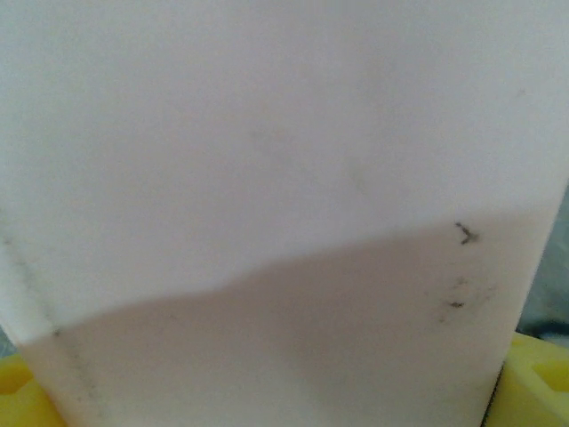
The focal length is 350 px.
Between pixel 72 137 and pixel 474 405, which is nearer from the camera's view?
pixel 72 137

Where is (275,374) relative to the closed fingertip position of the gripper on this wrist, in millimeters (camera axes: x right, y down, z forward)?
(-2, -6, -30)

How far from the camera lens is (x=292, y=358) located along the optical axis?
0.203ft

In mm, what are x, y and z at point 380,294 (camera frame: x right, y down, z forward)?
(17, 13, 58)

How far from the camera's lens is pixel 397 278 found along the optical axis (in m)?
0.06

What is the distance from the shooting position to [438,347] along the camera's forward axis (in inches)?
2.49

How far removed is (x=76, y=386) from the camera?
61 mm

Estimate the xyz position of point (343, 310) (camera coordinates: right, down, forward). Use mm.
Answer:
(11, 16, 59)

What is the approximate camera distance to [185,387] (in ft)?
0.21

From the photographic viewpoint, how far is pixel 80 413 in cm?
6.3

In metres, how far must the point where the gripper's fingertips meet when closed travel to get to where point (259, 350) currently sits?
0.04

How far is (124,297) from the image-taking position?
0.05 m

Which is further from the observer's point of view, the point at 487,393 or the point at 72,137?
the point at 487,393

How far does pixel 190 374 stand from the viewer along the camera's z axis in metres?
0.06

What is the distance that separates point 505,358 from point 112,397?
0.249 ft

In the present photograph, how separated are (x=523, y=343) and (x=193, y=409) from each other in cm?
7.3

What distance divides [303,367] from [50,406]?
0.04 metres

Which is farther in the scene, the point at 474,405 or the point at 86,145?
the point at 474,405

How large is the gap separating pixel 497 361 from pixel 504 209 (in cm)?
3.4

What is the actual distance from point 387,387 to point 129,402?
0.158ft

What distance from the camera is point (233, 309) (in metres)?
0.06

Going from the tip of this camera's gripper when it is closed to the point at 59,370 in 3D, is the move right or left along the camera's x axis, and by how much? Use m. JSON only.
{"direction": "left", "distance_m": 0.039}

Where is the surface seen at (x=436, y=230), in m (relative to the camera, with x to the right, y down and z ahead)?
(0.024, 0.003, 0.054)
